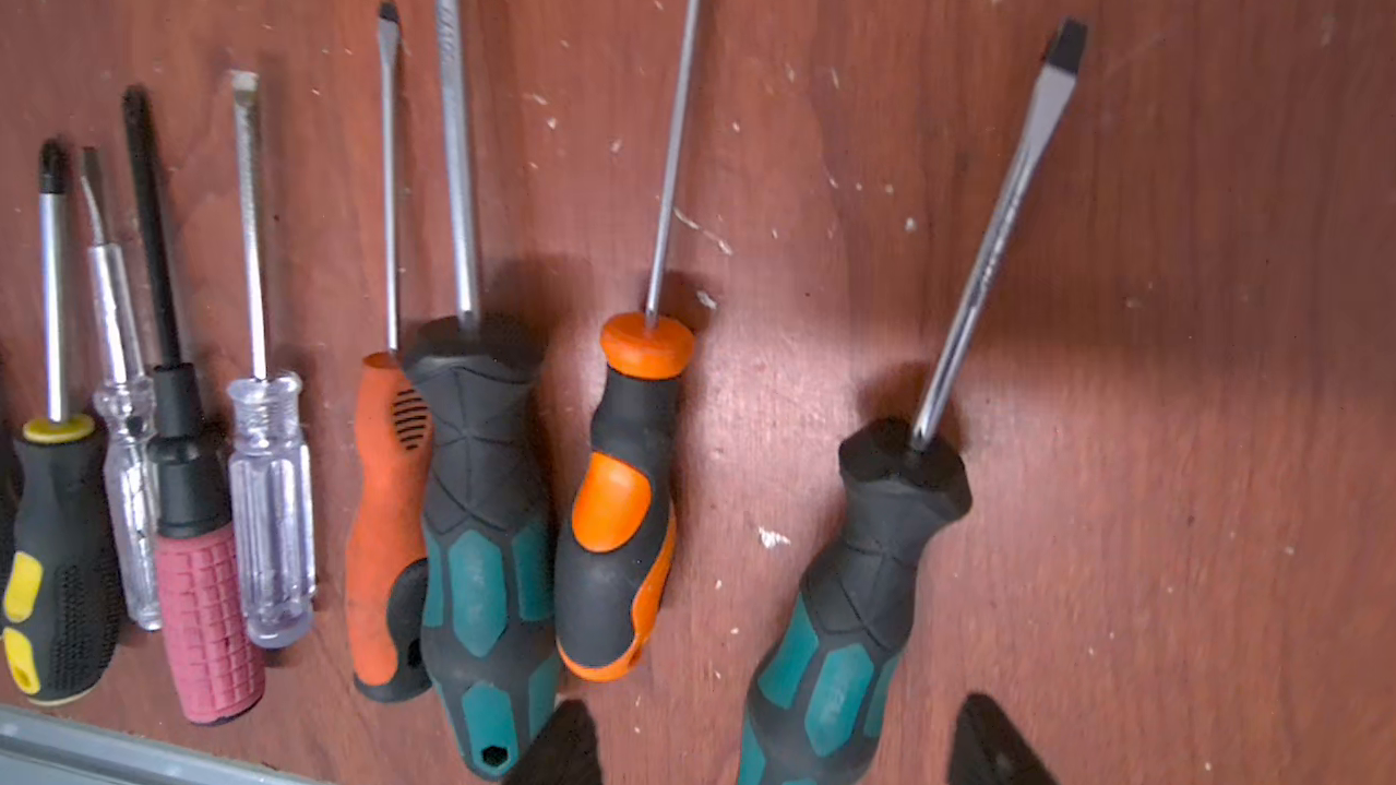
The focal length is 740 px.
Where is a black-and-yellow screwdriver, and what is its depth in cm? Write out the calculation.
Pixel: (63, 602)
Edge pixels: (62, 147), (62, 702)
Apparent size = 702 − 147 = 555 px
Physical size ≈ 15.4 cm
Distance from the camera = focal length × physical size / apparent size = 740 × 15.4 / 555 = 20.5 cm
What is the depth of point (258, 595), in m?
0.199
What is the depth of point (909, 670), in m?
0.177
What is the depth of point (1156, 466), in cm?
15.1
